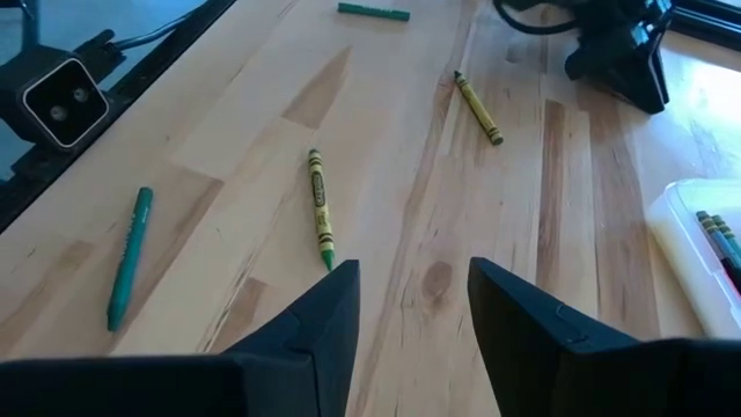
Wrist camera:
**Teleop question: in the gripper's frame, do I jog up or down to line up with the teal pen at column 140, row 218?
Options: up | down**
down

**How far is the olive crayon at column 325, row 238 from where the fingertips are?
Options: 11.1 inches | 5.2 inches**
5.2 inches

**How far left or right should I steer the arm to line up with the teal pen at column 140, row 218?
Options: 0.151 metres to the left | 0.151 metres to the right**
0.151 metres to the left

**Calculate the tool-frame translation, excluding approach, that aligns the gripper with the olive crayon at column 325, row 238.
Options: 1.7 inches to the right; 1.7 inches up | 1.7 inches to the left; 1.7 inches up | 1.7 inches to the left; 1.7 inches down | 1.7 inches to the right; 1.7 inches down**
1.7 inches to the left; 1.7 inches down

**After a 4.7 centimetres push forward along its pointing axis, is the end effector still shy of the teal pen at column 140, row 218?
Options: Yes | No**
Yes

